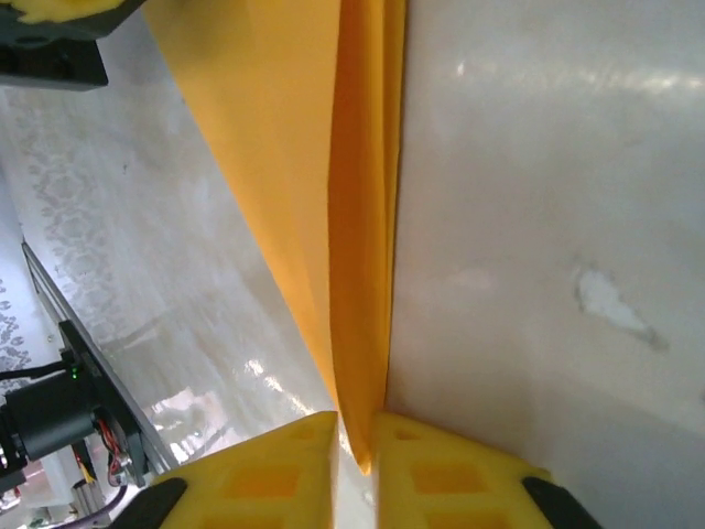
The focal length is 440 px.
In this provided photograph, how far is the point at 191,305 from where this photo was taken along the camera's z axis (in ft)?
0.53

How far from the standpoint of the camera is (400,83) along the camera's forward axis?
0.210 feet

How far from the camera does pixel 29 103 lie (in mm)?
281

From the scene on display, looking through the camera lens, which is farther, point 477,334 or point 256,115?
point 256,115

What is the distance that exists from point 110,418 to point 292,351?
316mm

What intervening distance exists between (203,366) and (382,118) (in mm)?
139

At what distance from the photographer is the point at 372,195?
7.1 cm

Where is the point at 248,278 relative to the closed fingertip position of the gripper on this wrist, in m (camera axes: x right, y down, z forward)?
(-0.030, -0.033, 0.028)

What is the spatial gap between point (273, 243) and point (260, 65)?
0.123 feet

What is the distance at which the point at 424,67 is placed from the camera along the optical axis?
6.2 centimetres

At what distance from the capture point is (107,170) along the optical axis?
19.3 cm

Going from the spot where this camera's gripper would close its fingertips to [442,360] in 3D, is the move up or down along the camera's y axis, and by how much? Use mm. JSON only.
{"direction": "up", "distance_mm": 19}

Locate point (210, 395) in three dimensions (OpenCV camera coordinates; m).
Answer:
(-0.057, 0.051, 0.175)

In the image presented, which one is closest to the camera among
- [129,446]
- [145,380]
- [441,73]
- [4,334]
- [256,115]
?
[441,73]

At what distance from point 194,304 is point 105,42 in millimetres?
97

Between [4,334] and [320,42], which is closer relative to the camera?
[320,42]

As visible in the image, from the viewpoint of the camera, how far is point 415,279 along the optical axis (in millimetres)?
75

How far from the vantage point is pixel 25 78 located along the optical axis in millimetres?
99

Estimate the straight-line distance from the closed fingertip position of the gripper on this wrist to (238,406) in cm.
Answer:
7.7

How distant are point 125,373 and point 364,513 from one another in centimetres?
25.0

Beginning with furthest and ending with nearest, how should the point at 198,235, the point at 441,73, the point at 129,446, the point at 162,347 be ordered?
the point at 129,446, the point at 162,347, the point at 198,235, the point at 441,73

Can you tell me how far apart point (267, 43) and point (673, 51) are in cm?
6.3

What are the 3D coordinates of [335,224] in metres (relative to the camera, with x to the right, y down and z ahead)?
(-0.003, -0.008, 0.076)

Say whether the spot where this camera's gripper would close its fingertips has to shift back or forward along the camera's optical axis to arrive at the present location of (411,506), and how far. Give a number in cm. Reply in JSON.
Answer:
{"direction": "back", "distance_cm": 3.6}

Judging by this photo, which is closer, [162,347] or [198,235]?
[198,235]

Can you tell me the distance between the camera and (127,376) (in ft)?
0.97

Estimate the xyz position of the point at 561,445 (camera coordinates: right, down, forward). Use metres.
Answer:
(0.031, 0.026, 0.064)
